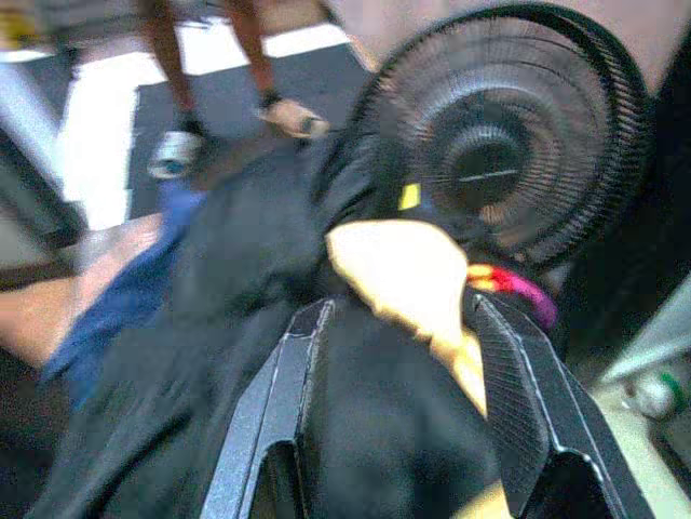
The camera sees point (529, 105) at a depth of 0.45 meters.
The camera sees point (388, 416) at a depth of 0.19 meters.
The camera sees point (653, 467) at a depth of 0.79 meters.
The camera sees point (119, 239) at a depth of 1.07 meters.
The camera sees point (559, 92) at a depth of 0.45 meters.
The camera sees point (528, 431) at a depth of 0.07 meters.
